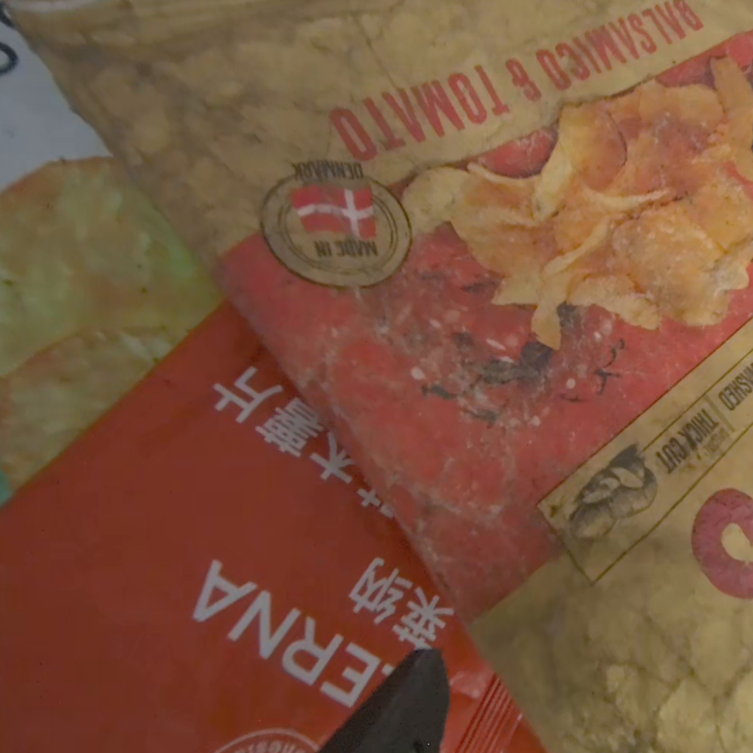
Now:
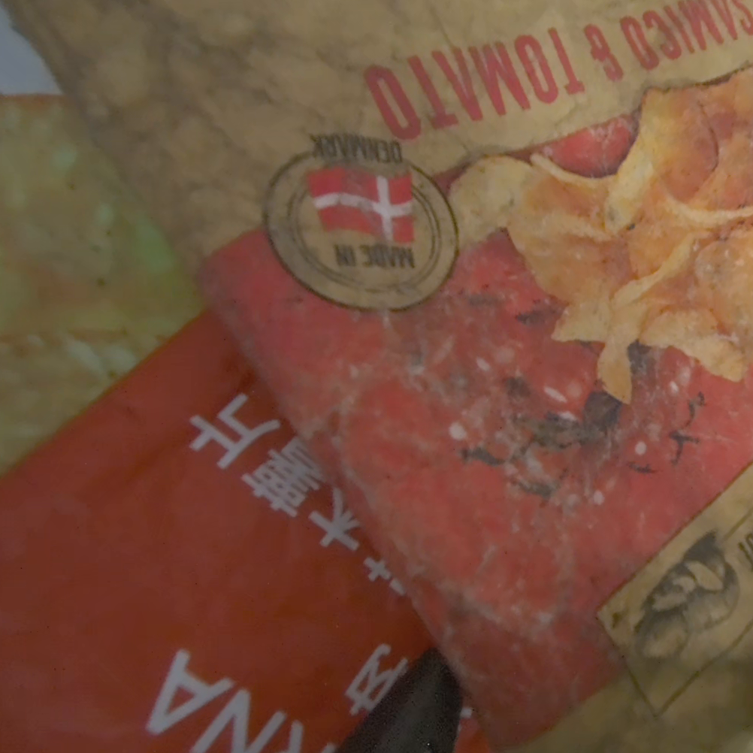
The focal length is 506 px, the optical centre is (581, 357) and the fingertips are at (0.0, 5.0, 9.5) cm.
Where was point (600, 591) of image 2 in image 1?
[539, 490]
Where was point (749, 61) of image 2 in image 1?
[650, 74]
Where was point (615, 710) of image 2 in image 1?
[558, 579]
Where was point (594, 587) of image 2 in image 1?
[535, 486]
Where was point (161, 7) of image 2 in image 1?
[176, 82]
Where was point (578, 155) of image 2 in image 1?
[507, 161]
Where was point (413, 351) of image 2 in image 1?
[380, 316]
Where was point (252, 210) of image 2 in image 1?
[251, 221]
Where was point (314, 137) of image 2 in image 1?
[294, 164]
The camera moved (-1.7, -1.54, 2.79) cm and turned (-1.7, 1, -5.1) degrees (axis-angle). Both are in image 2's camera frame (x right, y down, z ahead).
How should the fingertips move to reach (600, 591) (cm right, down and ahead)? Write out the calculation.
Same point in image 1: (539, 490)
Lens distortion: small
Without the rotation = (539, 490) rotated by (1.7, -1, 5.1) degrees = (520, 470)
Disparity in y = 470 − 591 = -121 px
Pixels from centre = 470 − 357 = 113 px
Depth = (focal length × move down − pixels from centre × move ahead) ÷ disparity = (506 × (-1.54) − 113 × 2.79) ÷ (-121) = (-779.24 − 315.27) ÷ (-121) = -1094.51 ÷ (-121) = 9.0 cm
Right of the camera ≈ 0.3 cm
Down from the camera ≈ 3.9 cm
Offset = (right, down, depth) − fingertips = (0.3, 3.9, 9.0) − (0.0, 5.0, 9.5) = (0.3, -1.1, -0.5) cm
Between the fingers? maybe
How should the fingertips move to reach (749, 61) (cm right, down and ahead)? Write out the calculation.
Same point in image 1: (650, 74)
Lens distortion: small
Without the rotation = (650, 74) rotated by (1.7, -1, 5.1) degrees = (668, 62)
Disparity in x = 668 − 749 = -81 px
Pixels from centre = 668 − 581 = 87 px
Depth = (focal length × move right − pixels from centre × move ahead) ÷ disparity = (506 × (-1.7) − 87 × 2.79) ÷ (-81) = (-860.2 − 242.73) ÷ (-81) = -1102.93 ÷ (-81) = 13.6 cm
Right of the camera ≈ 4.5 cm
Down from the camera ≈ -7.5 cm
Offset = (right, down, depth) − fingertips = (4.5, -7.5, 13.6) − (0.0, 5.0, 9.5) = (4.5, -12.5, 4.1) cm
Between the fingers? no
